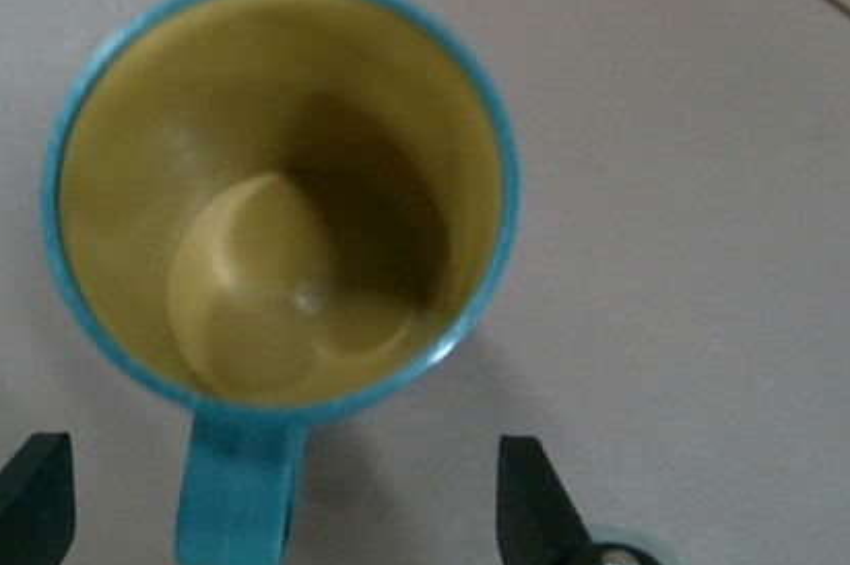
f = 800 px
[INFO] left/right shift for the small handle @ column 242, row 467 (cm; use signs: + is left): +0.5
[INFO] claw tip to the cup @ column 283, row 188 distance (cm): 8.5
[INFO] Vertical gripper aim correction toward the small handle @ column 242, row 467 (wrist cam): up
